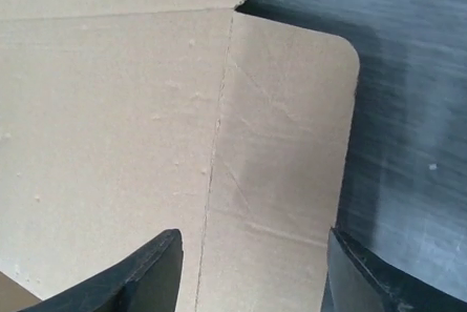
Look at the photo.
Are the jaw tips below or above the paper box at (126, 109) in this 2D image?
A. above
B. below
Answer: B. below
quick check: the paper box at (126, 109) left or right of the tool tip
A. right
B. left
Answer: B. left
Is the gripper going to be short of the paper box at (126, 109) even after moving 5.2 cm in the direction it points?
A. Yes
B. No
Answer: A. Yes
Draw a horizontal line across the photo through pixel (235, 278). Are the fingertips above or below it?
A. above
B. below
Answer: A. above
